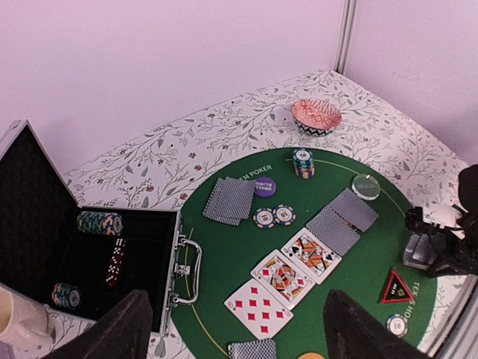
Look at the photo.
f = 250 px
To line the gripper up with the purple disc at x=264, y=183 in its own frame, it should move 5.0 centimeters to the right and 13.0 centimeters down.
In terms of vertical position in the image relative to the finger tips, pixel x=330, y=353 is further down.
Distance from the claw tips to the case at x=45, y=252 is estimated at 39.6 centimeters.
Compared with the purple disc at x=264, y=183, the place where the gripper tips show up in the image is lower.
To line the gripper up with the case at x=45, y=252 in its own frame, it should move 31.5 centimeters to the left and 16.5 centimeters down.
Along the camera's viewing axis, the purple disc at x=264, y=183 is 47.7 centimeters out.
